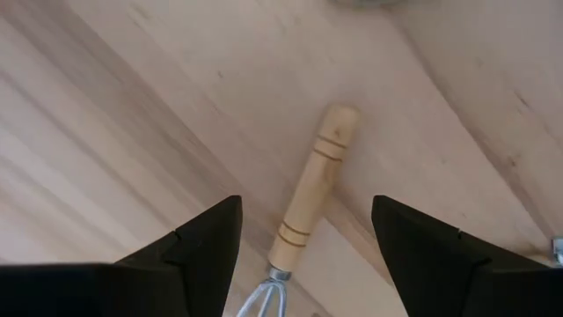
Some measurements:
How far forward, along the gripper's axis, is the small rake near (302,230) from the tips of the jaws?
Roughly 0.033 m
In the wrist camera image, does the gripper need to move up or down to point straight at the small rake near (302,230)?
Down
